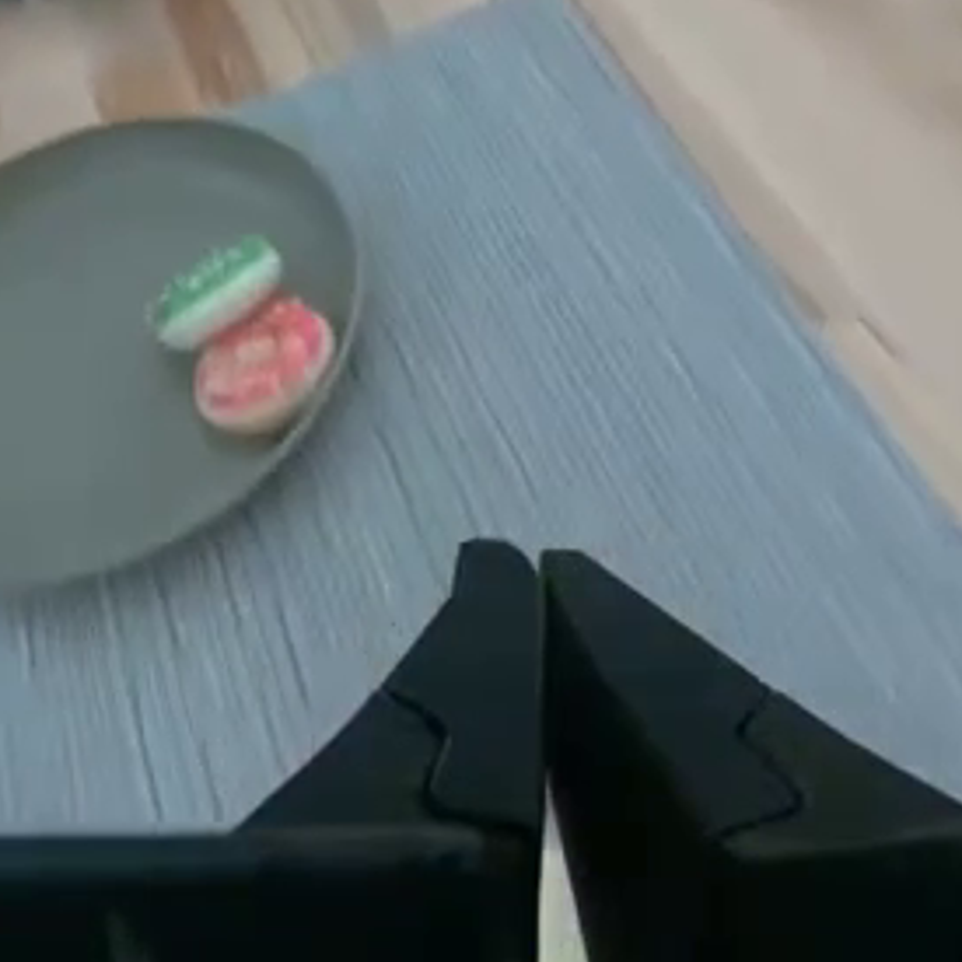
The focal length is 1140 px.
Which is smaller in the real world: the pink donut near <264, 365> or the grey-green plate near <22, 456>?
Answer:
The pink donut
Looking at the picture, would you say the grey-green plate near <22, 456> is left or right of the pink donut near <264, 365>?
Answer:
Left
